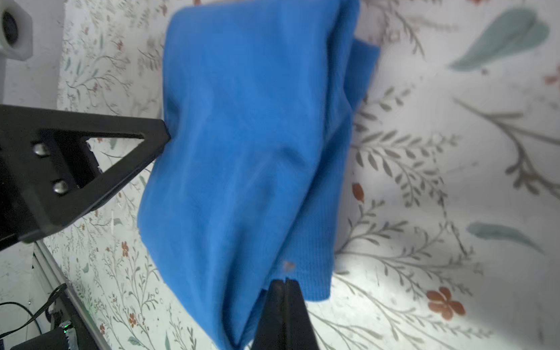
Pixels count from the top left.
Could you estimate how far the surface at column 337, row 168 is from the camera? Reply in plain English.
Maybe 12.3 cm.
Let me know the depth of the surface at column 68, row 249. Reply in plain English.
It's 41.1 cm away.
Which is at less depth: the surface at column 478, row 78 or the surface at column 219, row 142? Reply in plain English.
I'd say the surface at column 478, row 78.
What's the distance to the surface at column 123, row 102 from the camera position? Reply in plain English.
Depth: 29.7 cm.
